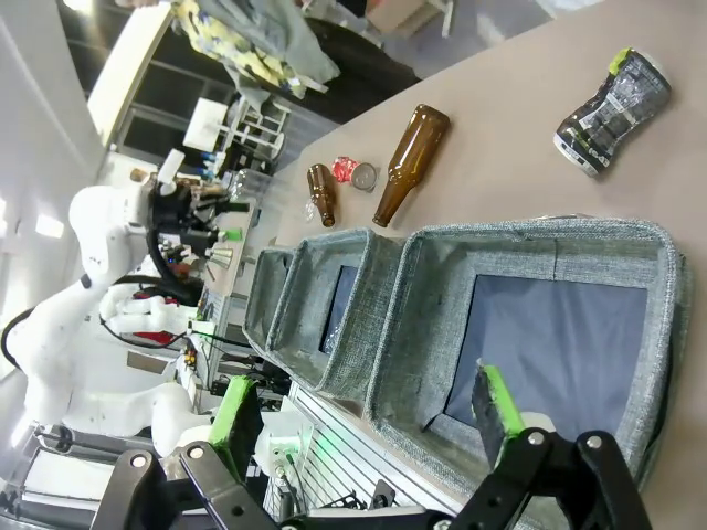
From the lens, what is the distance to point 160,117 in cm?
487.1

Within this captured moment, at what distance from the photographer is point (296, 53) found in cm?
118.1

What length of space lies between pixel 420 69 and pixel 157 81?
4107 millimetres

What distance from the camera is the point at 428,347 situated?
1.491 ft

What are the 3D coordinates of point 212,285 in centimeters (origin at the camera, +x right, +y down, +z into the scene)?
(-95.3, 7.9, 258.5)

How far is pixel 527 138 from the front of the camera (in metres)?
0.42

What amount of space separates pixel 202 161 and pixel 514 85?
5.26 m

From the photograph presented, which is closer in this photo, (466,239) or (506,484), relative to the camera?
(506,484)

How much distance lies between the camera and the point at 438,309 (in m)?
0.46

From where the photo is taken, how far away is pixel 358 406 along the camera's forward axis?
0.59 metres

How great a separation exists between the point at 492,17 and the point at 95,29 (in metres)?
4.06

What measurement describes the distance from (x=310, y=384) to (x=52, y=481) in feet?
11.80

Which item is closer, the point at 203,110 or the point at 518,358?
the point at 518,358

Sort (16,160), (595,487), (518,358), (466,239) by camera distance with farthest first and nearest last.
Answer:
(16,160), (466,239), (518,358), (595,487)

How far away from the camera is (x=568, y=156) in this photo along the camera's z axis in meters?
0.31

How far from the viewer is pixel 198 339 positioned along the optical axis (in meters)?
2.41

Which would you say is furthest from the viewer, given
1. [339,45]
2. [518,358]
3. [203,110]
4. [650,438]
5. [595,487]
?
[203,110]

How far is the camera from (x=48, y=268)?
11.719 feet

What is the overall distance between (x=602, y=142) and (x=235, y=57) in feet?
4.54

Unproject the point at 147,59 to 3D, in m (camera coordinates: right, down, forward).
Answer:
(-2.844, -2.956, 4.438)

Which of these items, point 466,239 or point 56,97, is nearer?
point 466,239

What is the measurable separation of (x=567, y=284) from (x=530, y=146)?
18.0 cm

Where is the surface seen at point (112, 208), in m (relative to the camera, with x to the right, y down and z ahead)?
(-0.407, -0.110, 0.583)
